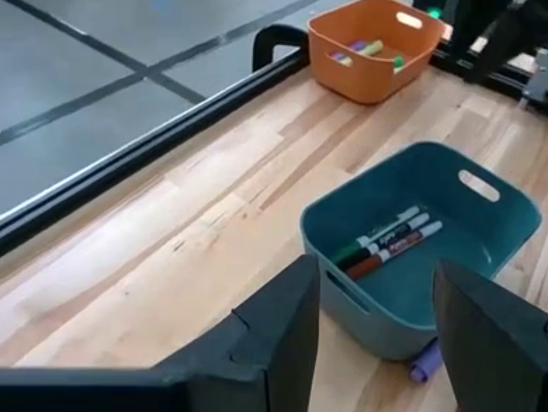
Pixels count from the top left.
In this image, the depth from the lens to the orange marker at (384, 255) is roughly 44.2 cm.
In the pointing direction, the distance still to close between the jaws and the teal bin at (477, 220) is 34.0 cm.
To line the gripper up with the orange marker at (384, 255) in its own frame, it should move 3.0 cm right and 14.5 cm down.
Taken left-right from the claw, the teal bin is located 12.9 cm right.
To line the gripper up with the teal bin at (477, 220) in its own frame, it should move 12.9 cm right and 12.4 cm down.
